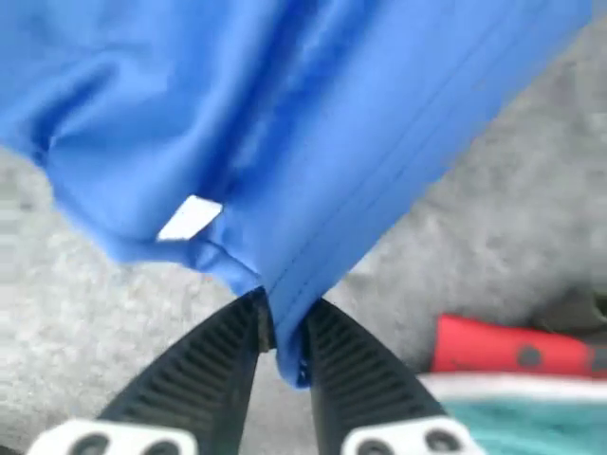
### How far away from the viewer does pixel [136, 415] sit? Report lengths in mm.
80 mm.

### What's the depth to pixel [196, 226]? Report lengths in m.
0.15 m.

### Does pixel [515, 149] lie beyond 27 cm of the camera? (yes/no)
No.

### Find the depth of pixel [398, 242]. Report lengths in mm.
165 mm.

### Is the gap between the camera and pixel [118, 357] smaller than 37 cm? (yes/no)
Yes.

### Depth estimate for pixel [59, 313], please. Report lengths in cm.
19 cm.

